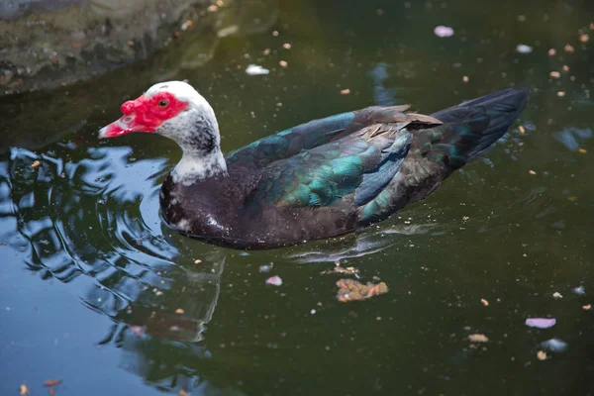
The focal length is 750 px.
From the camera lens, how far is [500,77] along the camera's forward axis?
6.65m

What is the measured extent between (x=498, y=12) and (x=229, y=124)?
3.39 m

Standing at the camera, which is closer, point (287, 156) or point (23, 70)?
point (287, 156)

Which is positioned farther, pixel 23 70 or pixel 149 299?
pixel 23 70

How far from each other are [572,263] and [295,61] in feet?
10.5

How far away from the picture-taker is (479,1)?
7902mm

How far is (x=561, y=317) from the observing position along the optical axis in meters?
4.24

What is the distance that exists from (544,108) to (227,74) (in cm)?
271

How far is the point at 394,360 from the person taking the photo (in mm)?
3928

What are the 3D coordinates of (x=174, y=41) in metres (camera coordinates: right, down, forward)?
(-1.15, -1.48, 7.11)

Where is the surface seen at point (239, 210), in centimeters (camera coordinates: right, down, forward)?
(-36, 8, 466)

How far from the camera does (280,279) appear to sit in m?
4.43

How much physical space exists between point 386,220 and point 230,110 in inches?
72.0

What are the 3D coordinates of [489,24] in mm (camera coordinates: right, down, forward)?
(1908, -1721, 7477)

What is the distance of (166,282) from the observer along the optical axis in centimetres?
438

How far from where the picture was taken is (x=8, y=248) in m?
4.57

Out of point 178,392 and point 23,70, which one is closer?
point 178,392

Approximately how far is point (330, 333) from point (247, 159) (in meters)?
1.43

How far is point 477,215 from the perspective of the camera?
507cm

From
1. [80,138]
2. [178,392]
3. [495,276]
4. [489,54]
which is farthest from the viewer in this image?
[489,54]

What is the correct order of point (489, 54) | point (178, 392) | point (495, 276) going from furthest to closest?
point (489, 54) → point (495, 276) → point (178, 392)

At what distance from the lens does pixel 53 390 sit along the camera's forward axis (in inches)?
145

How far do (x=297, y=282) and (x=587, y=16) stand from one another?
194 inches
